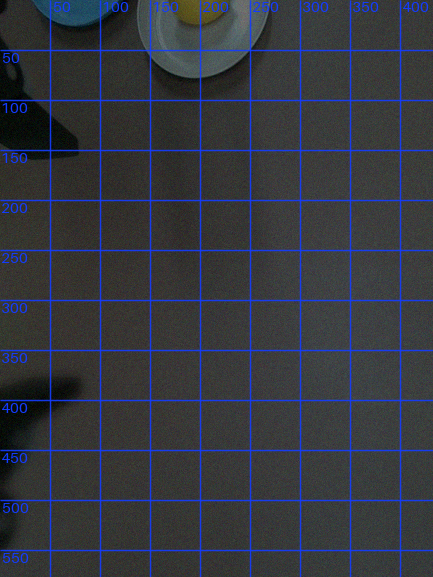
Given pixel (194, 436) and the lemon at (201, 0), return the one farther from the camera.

pixel (194, 436)

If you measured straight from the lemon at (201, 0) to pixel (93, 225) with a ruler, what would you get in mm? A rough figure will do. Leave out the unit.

356

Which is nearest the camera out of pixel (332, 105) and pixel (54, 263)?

pixel (332, 105)

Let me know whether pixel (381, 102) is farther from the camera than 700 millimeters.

no

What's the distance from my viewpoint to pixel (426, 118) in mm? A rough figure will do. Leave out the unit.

495

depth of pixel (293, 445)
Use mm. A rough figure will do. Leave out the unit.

554

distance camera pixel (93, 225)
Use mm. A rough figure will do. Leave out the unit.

615

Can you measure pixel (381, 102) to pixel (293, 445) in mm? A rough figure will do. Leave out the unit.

500

